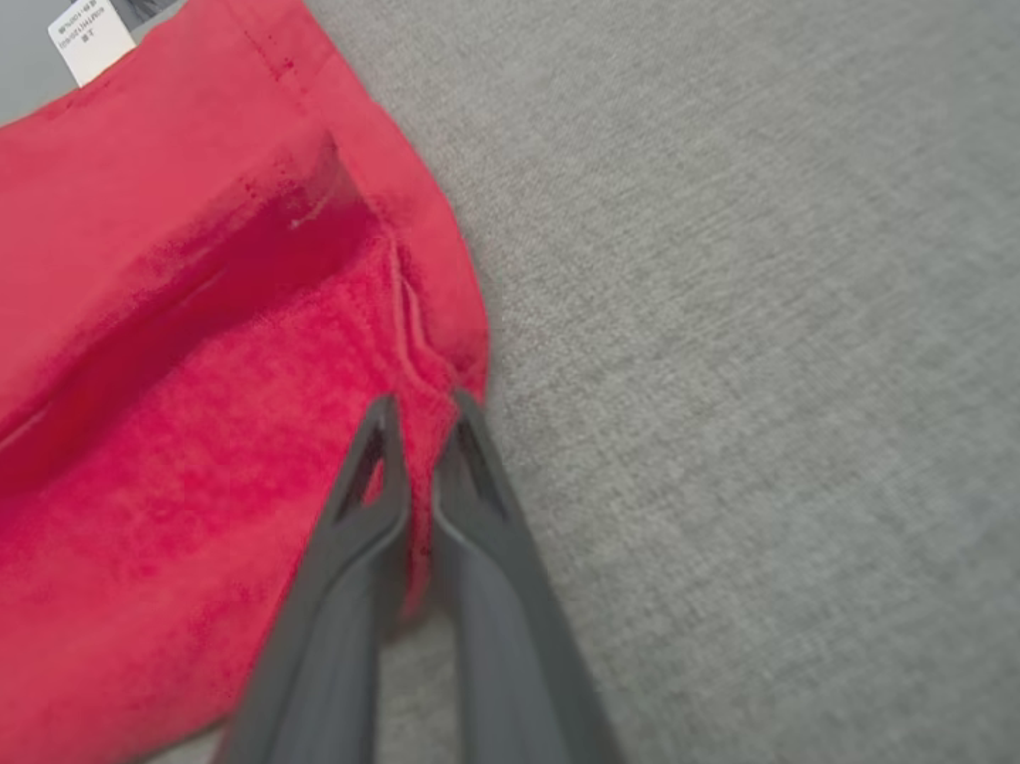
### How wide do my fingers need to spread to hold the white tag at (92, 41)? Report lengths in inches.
I'd put it at 1.0 in.

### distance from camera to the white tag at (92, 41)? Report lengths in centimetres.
24.3 cm.

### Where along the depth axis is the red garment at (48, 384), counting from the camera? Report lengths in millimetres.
Roughly 119 mm from the viewpoint.

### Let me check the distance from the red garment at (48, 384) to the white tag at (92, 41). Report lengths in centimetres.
Around 17.6 cm.

